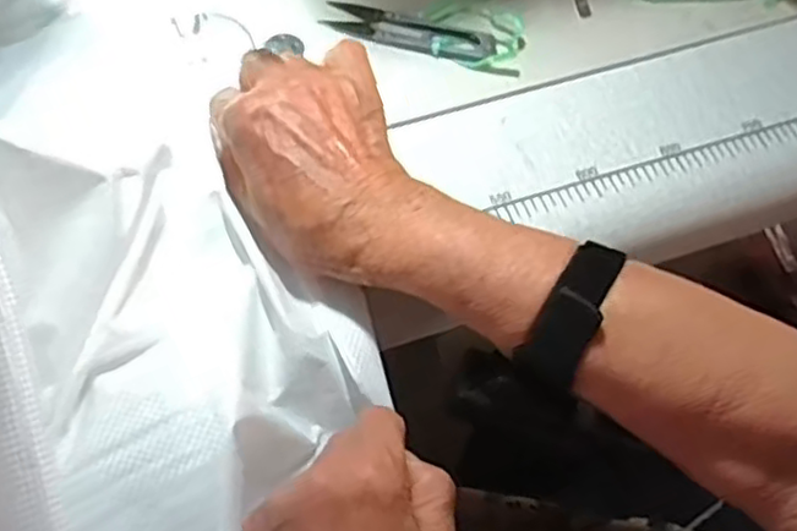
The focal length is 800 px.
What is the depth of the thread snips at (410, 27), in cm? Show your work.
Edge pixels: (326, 20), (491, 56)
Physical span ≈ 9.6 cm
Span in pixels = √((491 - 326)² + (56 - 20)²) = 169 px
Depth = focal length · physical span / span in pixels = 800 · 9.6 / 169 = 45.4 cm
